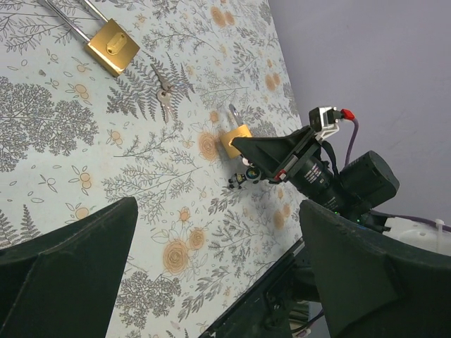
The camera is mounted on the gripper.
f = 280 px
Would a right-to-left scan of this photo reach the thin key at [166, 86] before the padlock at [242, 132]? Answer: No.
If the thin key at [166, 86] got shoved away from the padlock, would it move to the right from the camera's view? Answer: No.
